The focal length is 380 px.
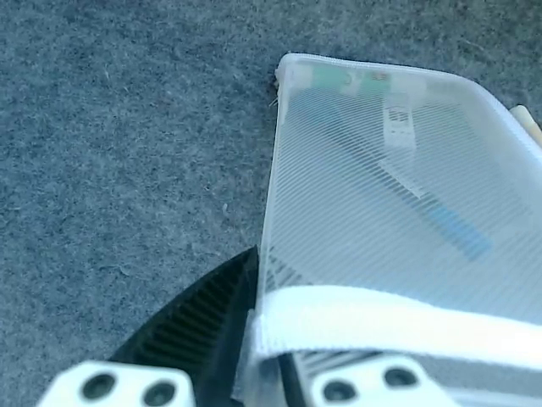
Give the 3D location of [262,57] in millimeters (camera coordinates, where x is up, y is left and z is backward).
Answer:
(91, 6, -241)

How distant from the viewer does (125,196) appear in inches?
9.63

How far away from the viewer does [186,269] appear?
0.249 metres

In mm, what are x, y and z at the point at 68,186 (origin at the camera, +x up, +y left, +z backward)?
(10, 129, -243)

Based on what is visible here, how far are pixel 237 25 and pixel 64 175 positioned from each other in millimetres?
144

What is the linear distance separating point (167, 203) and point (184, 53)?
0.094 m

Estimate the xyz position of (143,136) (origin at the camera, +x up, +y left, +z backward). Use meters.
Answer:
(0.042, 0.081, -0.242)

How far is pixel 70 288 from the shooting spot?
0.248 m

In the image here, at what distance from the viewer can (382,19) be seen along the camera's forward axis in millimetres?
242

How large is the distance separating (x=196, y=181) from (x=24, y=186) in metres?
0.108

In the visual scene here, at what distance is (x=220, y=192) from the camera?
0.246 meters

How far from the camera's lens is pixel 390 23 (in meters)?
0.242

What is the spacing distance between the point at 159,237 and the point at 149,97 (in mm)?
89

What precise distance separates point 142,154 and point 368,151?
14.2 centimetres

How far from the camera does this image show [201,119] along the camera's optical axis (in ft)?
0.797

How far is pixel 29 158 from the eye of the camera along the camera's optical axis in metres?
0.241

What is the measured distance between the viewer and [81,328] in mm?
250

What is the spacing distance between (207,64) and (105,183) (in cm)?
9.9
